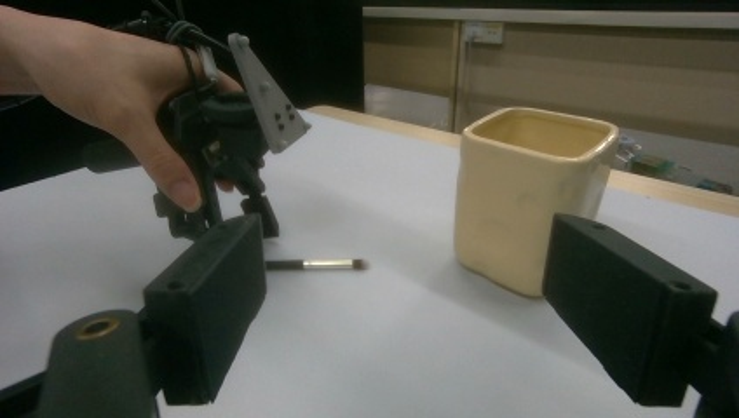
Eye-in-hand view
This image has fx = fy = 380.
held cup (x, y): Can't see any held cup.
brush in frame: Yes.
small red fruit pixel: Small red fruit not found.
